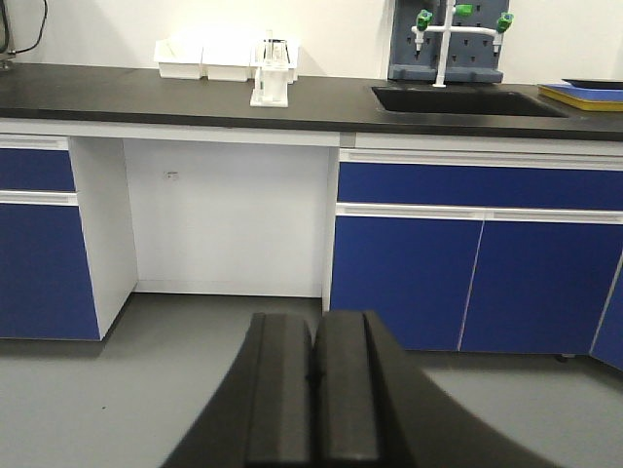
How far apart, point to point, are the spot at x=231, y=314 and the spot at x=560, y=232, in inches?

Roughly 42.3 inches.

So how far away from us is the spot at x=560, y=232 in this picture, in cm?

Roughly 128.5 centimetres.

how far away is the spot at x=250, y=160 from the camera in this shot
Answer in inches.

Roughly 61.9 inches.

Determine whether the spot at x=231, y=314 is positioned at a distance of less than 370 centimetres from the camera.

Yes.

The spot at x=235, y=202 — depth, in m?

Roughly 1.629 metres.

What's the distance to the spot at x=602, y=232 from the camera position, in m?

Roughly 1.287 metres.

